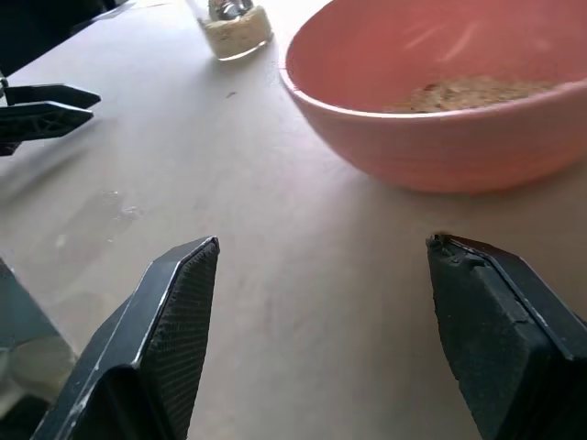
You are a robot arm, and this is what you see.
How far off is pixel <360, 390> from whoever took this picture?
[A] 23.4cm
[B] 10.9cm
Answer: B
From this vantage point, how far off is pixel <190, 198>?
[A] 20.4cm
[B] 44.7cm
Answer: A
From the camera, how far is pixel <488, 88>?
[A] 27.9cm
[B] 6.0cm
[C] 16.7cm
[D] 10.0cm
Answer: C
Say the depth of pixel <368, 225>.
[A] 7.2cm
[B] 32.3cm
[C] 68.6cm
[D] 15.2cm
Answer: D
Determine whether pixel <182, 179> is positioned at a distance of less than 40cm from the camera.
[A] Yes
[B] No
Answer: A
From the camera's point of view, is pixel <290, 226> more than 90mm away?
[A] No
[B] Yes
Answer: B
